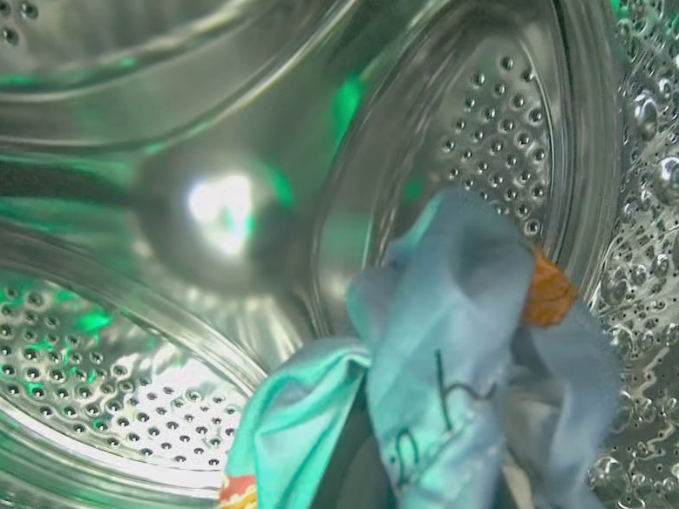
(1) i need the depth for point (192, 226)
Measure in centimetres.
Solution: 25 cm
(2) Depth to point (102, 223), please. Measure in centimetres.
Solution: 25 cm
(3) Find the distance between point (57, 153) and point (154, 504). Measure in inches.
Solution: 9 in
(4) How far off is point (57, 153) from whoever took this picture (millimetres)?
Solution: 238 mm
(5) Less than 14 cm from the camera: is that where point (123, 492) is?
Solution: no
